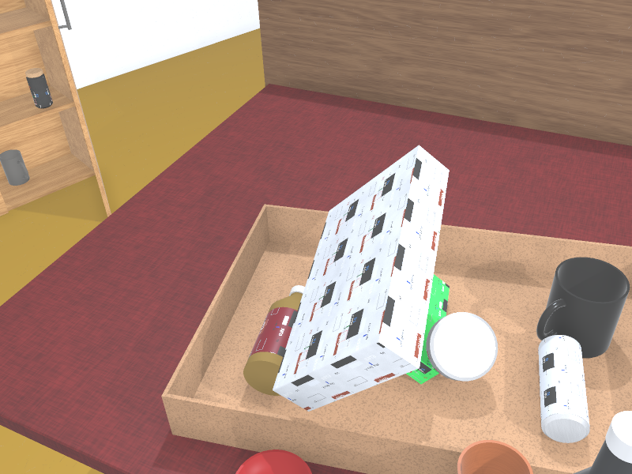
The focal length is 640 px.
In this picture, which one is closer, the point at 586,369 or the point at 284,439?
the point at 284,439

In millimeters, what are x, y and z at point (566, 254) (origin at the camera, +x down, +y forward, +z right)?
(27, 961, 379)

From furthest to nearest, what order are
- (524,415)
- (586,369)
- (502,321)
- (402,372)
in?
(502,321)
(586,369)
(524,415)
(402,372)

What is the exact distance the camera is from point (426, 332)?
847 mm

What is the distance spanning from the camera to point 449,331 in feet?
2.60

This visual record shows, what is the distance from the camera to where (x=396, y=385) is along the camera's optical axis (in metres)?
0.84

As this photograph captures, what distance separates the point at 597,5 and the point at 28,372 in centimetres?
114.9

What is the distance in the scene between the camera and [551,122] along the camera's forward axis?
134.7 cm

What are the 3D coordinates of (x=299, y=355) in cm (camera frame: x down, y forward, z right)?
(13.7, 73.1, -1.9)

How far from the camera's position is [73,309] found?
975 mm

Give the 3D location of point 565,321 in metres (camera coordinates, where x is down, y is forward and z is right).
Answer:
(0.111, 0.840, 0.329)

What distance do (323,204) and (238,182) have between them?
0.606 feet

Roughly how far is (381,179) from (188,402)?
0.37 metres

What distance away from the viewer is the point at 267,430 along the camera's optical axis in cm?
73.6

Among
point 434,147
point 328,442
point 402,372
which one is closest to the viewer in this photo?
point 402,372

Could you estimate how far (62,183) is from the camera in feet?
7.97

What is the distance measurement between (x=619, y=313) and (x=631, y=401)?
0.11 metres

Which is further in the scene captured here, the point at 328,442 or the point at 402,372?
the point at 328,442

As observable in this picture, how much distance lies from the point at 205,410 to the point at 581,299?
1.592 ft

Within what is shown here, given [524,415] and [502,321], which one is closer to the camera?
[524,415]

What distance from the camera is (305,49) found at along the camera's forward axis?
1501 mm

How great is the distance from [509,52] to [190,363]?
917 mm

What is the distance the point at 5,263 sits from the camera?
2086 millimetres
